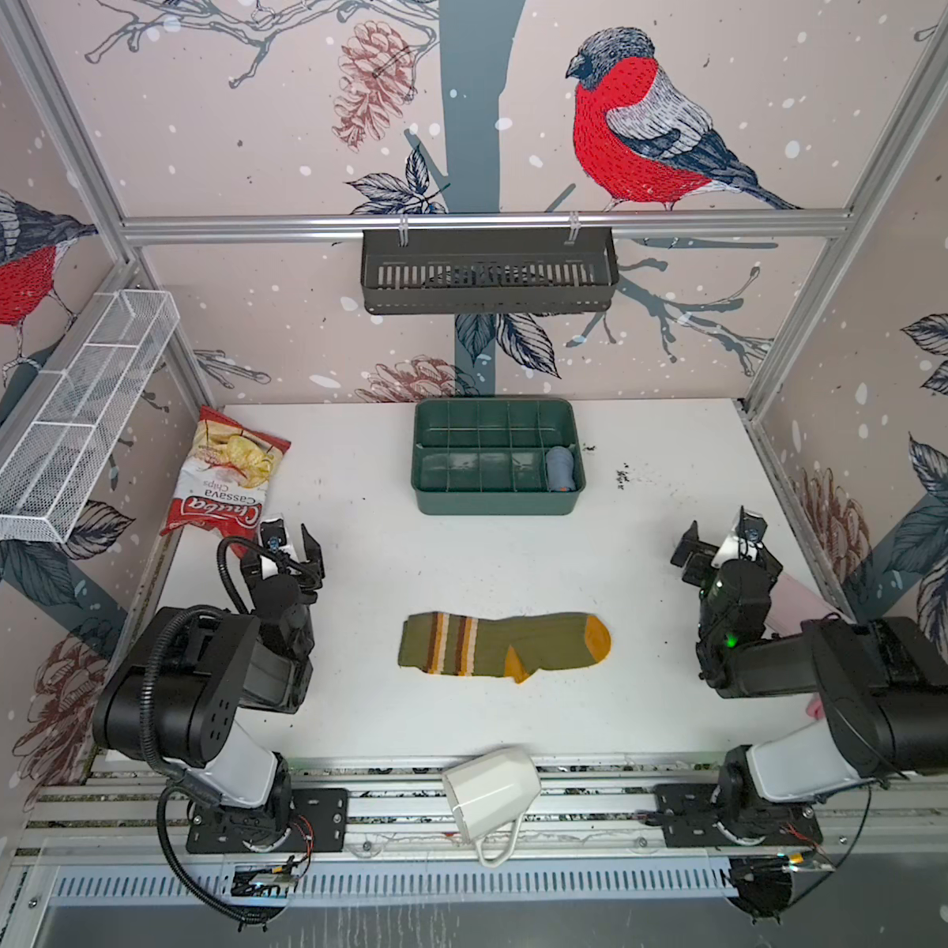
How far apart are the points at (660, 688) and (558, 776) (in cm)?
20.3
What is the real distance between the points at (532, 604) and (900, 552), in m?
0.552
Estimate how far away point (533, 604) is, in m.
0.940
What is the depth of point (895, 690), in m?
0.476
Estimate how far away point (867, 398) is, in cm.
91.9
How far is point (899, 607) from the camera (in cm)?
86.4
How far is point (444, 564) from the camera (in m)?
0.990
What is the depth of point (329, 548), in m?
1.011
